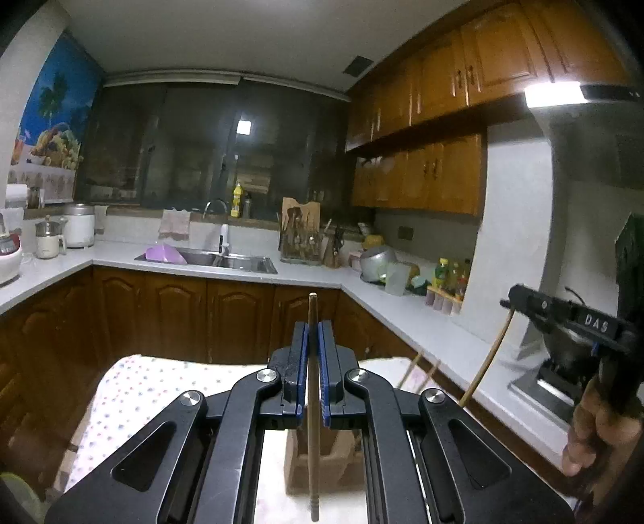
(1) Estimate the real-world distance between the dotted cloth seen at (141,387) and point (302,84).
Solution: ~2195 mm
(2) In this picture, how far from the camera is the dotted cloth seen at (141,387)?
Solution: ~382 mm
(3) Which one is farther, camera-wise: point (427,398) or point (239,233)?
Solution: point (239,233)
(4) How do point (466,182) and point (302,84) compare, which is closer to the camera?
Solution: point (466,182)
